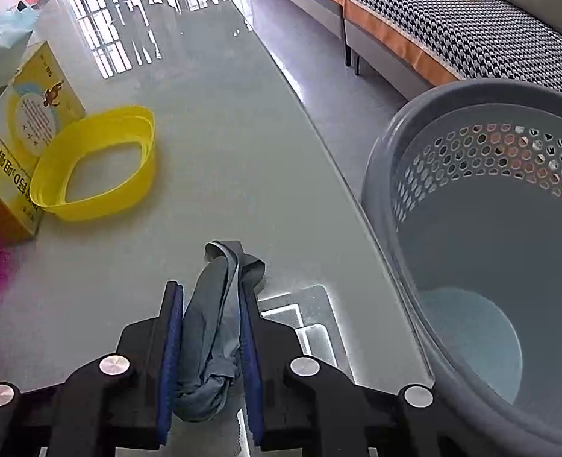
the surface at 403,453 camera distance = 6.1cm.
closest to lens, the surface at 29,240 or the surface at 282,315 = The surface at 282,315.
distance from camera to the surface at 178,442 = 11.2cm.
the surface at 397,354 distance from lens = 11.9cm.
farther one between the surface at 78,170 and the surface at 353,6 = The surface at 353,6.
